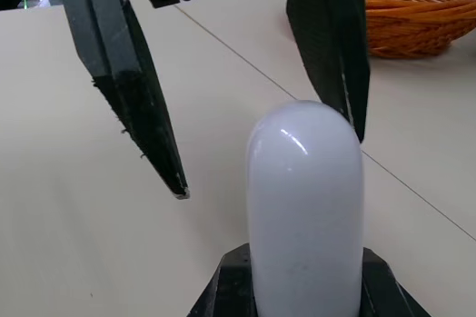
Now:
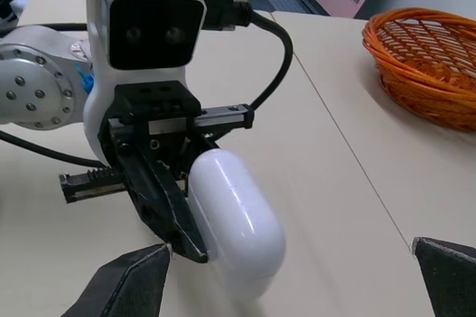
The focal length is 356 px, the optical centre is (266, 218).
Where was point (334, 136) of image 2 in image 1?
[282, 94]
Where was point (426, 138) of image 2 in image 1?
[383, 73]
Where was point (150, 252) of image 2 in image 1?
on the gripper
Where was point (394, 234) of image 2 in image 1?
[399, 183]
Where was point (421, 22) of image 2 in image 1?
out of view
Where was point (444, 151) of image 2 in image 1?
[408, 81]
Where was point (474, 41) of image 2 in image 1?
out of view
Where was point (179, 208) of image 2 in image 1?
moved
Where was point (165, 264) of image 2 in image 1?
on the gripper
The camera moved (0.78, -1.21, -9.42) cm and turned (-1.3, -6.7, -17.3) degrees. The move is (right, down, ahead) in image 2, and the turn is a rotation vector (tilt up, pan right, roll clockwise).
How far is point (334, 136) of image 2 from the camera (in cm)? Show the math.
Same point in image 1: (282, 94)
Lens distortion: small
With the camera's turn undone = (282, 94) rotated by (1.3, 6.7, 17.3) degrees = (362, 100)
Disparity in y = 100 − 136 = -36 px
Pixels from centre = 100 − 218 = -118 px
Depth = (focal length × move down − pixels from centre × move ahead) ÷ disparity = (356 × (-1.21) − (-118) × (-9.42)) ÷ (-36) = (-430.76 − 1111.56) ÷ (-36) = -1542.32 ÷ (-36) = 42.8 cm
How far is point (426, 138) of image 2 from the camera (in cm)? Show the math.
Same point in image 1: (383, 73)
Lens distortion: small
With the camera's turn undone = (383, 73) rotated by (1.3, 6.7, 17.3) degrees = (474, 106)
Disparity in x = 474 − 426 = 48 px
Pixels from centre = 474 − 266 = 208 px
Depth = (focal length × move right − pixels from centre × move ahead) ÷ disparity = (356 × 0.78 − 208 × (-9.42)) ÷ 48 = (277.68 − (-1959.36)) ÷ 48 = 2237.04 ÷ 48 = 46.6 cm
